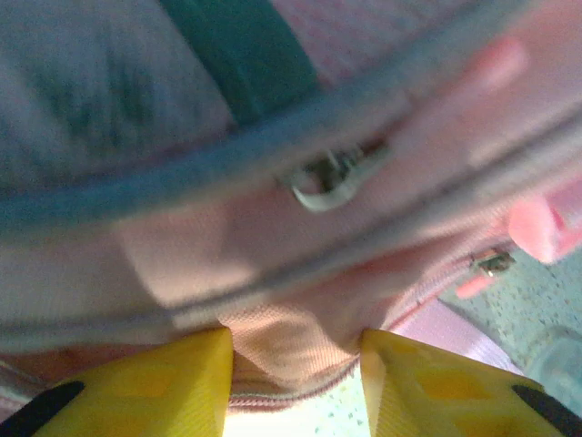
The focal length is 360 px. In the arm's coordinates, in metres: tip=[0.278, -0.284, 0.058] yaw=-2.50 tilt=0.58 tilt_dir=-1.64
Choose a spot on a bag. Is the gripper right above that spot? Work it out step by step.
Bag: at (294, 211)
Where the gripper would land: (295, 348)
Gap right in the image ≈ -0.005 m
Gap up in the image ≈ 0.036 m
Image right, in the arm's axes = (cos(yaw), sin(yaw)) = (cos(-2.50), sin(-2.50)) = (-0.801, -0.598)
Image up, in the arm's axes = (-sin(yaw), cos(yaw)) = (0.598, -0.801)
Move = gap right * image right + gap up * image up = -0.005 * (-0.801, -0.598) + 0.036 * (0.598, -0.801) = (0.026, -0.026) m
Target = tip + move = (0.278, -0.284) + (0.026, -0.026) = (0.304, -0.310) m
Length of the move = sqrt(0.026^2 + (-0.026)^2) = 0.037 m
Lined up (within 0.02 m)? 0.037 >= 0.02, so no
